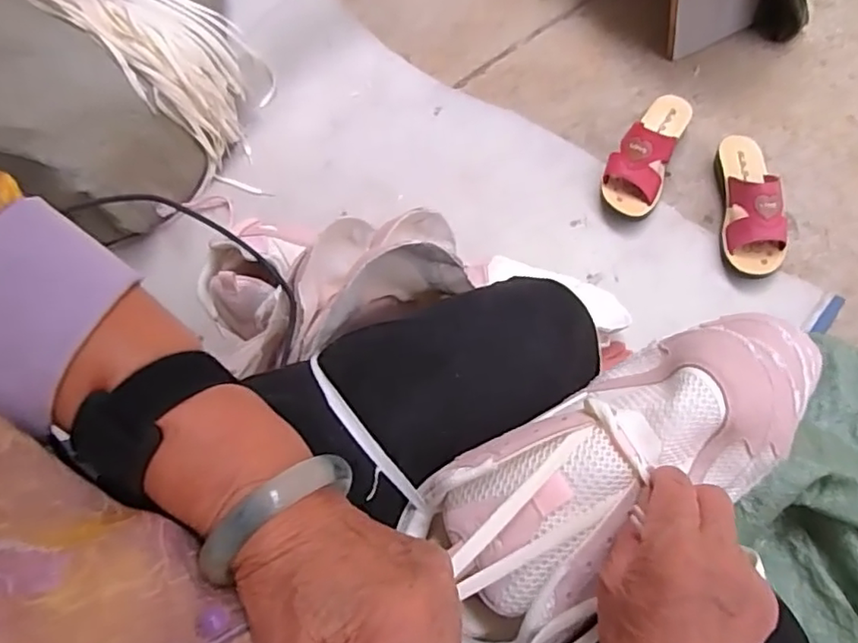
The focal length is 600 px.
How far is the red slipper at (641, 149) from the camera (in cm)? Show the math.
Edge pixels: (667, 94), (619, 213)
Actual size across the line of sight ≈ 19.2 cm
Apparent size = sqrt((667 - 619)^2 + (213 - 94)^2) = 128 px
Distance = focal length * actual size / apparent size = 600 * 19.2 / 128 = 90.0 cm
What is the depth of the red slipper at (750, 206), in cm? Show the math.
Edge pixels: (747, 136), (756, 278)
Actual size across the line of sight ≈ 20.0 cm
Apparent size = sqrt((756 - 747)^2 + (278 - 136)^2) = 142 px
Distance = focal length * actual size / apparent size = 600 * 20.0 / 142 = 84.5 cm
